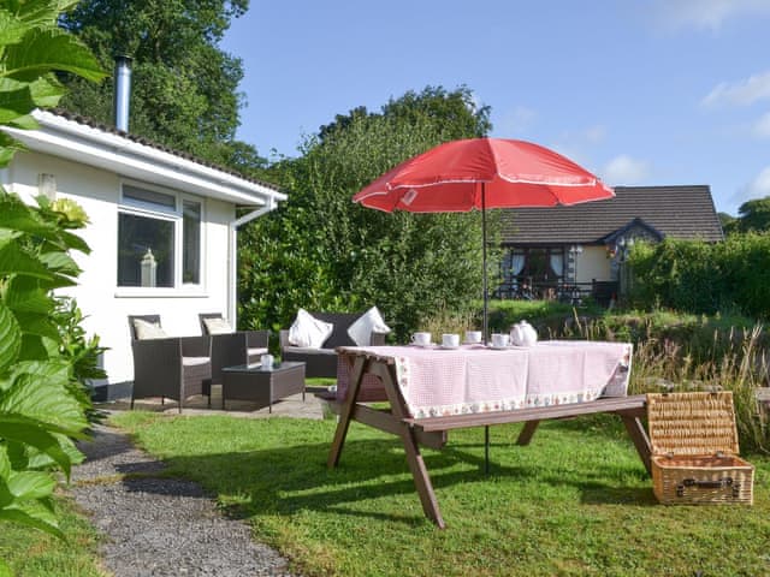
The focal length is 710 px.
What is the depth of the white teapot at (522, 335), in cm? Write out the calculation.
Edge pixels: (509, 333), (537, 333)
Actual size ≈ 19.1 cm
Apparent size = 537 - 509 = 28 px
Depth = focal length · actual size / apparent size = 710 · 19.1 / 28 = 484.3 cm
